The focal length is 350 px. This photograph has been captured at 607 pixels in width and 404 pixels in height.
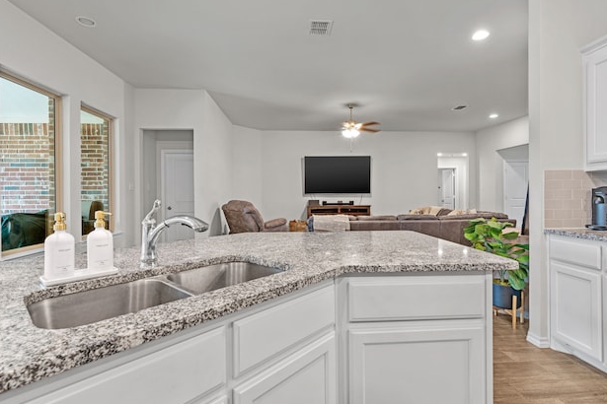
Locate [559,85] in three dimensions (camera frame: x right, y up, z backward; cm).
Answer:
(189, 87, -256)

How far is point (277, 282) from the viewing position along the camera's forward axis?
43.1 inches

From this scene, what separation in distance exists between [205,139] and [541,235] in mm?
4403

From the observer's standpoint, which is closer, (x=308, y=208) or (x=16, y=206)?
(x=16, y=206)

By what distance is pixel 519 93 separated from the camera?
541cm

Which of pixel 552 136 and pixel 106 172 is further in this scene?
pixel 106 172

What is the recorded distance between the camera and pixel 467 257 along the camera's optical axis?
1.47m

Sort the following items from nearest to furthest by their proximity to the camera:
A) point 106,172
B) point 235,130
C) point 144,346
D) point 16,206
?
point 144,346
point 16,206
point 106,172
point 235,130

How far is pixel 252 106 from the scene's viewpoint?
6.18m

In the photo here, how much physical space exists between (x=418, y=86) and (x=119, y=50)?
13.0ft

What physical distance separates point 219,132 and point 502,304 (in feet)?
16.6

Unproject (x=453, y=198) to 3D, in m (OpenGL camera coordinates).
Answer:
(3.96, 0.09, -9.14)

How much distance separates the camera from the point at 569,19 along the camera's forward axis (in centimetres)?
255

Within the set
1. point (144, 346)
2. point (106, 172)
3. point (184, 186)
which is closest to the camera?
point (144, 346)

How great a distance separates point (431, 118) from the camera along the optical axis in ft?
23.8

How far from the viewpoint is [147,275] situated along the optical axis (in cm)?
126

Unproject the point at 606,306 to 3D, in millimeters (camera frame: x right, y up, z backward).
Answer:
(1807, -626, -2070)

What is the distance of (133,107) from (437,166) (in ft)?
22.9

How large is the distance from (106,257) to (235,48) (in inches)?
125

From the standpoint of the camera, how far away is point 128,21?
3171 millimetres

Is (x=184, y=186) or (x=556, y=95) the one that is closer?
(x=556, y=95)

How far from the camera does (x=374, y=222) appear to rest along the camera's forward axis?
15.1ft

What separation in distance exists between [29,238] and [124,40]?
2206 mm
